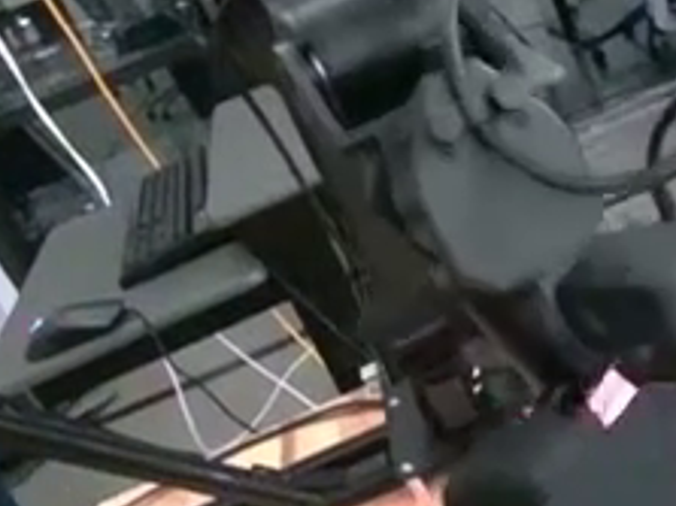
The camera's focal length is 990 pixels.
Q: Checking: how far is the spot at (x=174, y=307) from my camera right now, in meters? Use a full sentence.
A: From the viewpoint of this photo, the spot at (x=174, y=307) is 1.26m away.
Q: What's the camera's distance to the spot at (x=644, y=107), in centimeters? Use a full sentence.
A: Measured from the camera, the spot at (x=644, y=107) is 357cm away.
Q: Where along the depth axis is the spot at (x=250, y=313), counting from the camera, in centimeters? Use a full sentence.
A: The estimated depth of the spot at (x=250, y=313) from the camera is 125cm.
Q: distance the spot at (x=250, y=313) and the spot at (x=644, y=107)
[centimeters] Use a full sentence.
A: The Euclidean distance from the spot at (x=250, y=313) to the spot at (x=644, y=107) measures 270cm.
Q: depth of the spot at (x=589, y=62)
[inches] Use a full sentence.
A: In this image, the depth of the spot at (x=589, y=62) is roughly 160in.
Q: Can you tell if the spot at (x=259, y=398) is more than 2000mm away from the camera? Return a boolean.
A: true
